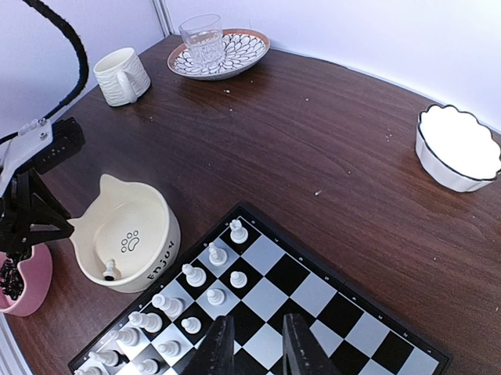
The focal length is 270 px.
(1) to reach the cream paw-print bowl at 129,226 do the jaws go right? Yes or no?
Solution: No.
(2) What vertical correction in the tool frame aligns the tool tip with the scalloped white bowl at 456,148?
Solution: Up by 0.012 meters.
(3) Is the gripper going to be short of the scalloped white bowl at 456,148 even after moving 0.31 meters in the direction it points? Yes or no?
Solution: No.
(4) How far ahead of the fingertips, along the gripper's axis, is the cream paw-print bowl at 129,226?
Solution: 0.187 meters.
(5) Which way is the scalloped white bowl at 456,148, left or right of the gripper jaws?
Solution: Right.
